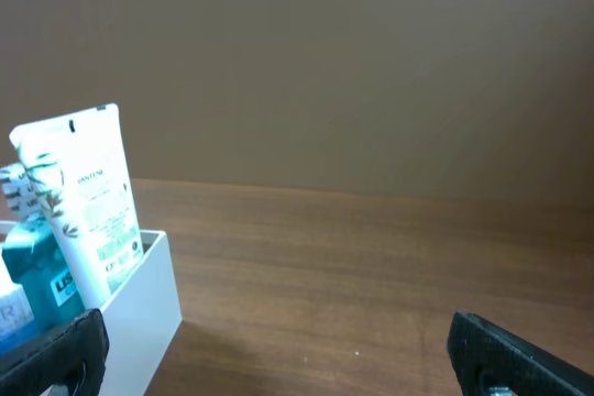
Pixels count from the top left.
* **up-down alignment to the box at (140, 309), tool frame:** 12cm down
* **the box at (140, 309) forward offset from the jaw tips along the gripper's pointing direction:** 14cm
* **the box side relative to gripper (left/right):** left
